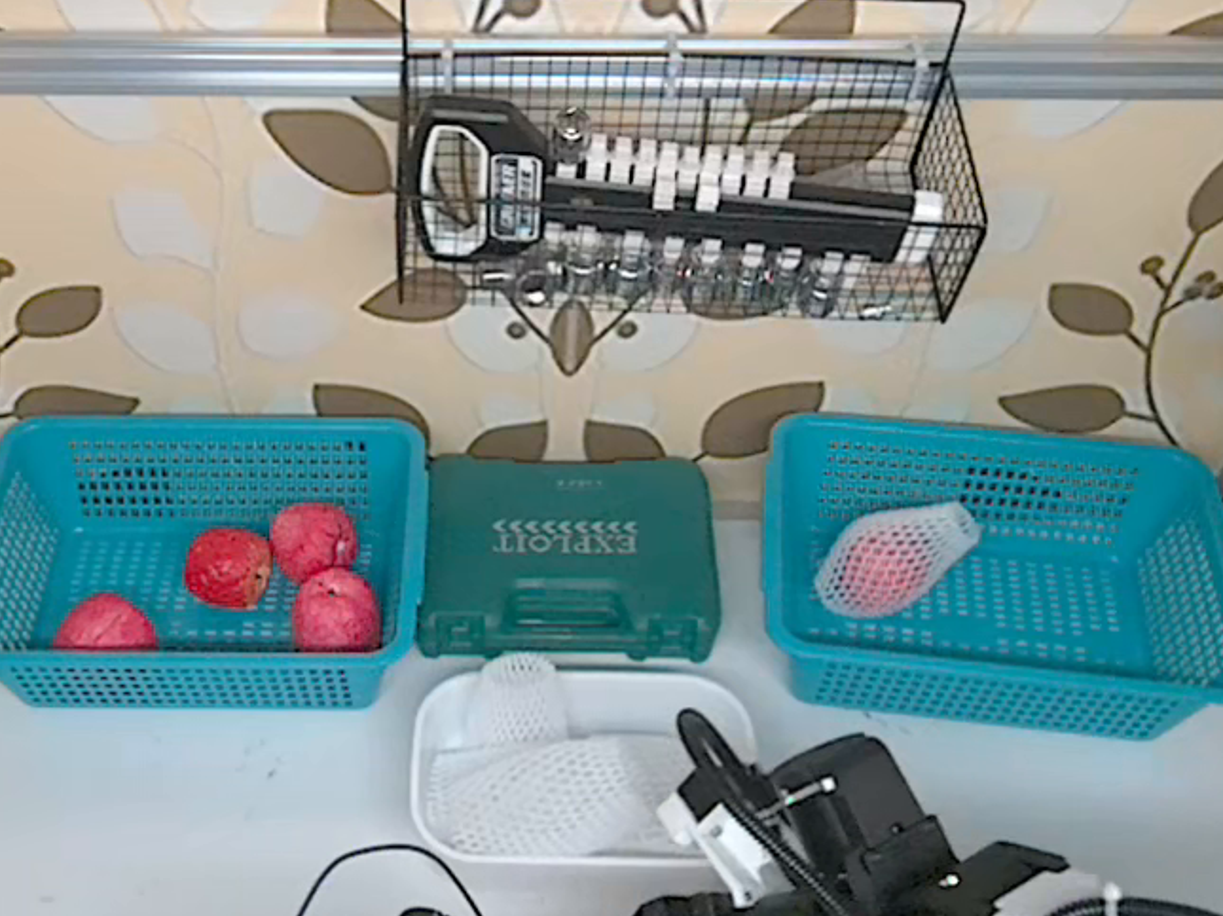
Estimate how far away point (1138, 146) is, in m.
0.998
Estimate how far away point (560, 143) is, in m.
0.813
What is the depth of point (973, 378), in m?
1.160
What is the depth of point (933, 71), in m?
0.919
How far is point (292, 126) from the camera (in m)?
0.986
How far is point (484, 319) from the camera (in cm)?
111.7
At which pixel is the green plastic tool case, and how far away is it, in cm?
(522, 556), 114.0 cm
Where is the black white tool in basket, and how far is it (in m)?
(598, 211), 0.859 m
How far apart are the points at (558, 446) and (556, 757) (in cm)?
38.3
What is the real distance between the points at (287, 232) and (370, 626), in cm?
30.3
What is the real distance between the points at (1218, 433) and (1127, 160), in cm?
31.7
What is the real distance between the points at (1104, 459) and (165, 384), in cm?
77.9
